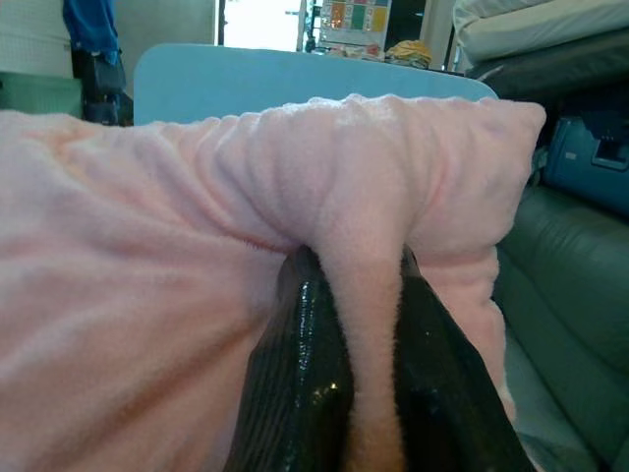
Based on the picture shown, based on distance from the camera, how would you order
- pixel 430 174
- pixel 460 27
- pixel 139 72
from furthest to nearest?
pixel 460 27 > pixel 139 72 > pixel 430 174

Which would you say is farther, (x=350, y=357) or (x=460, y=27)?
(x=460, y=27)

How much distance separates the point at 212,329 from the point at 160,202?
0.040 metres

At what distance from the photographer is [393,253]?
67 mm

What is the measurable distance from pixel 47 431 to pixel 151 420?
0.060 feet

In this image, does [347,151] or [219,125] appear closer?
[347,151]

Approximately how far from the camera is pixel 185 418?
8.5 cm

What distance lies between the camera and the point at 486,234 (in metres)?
0.117

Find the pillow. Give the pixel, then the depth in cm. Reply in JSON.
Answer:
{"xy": [365, 324], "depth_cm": 6.2}

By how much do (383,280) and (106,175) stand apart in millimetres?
92

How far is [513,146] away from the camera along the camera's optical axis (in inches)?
4.82

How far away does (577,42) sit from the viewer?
78.0cm

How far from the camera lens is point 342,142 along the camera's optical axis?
0.085m

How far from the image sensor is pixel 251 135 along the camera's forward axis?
4.12 inches

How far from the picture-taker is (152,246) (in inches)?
4.17

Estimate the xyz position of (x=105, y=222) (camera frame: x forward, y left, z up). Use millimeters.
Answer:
(106, 55, 2)

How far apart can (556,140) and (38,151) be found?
120.6 cm

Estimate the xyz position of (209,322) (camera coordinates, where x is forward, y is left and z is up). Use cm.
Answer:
(9.8, 2.5, -2.2)
